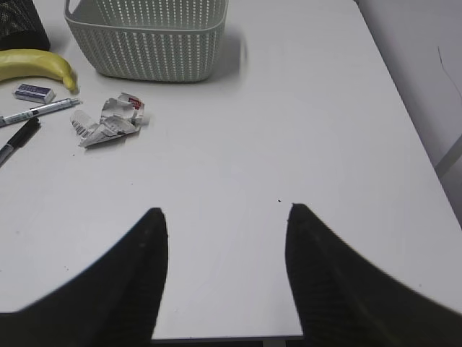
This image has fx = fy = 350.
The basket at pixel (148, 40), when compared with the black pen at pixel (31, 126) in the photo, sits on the right.
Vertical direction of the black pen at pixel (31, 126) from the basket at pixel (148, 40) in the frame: down
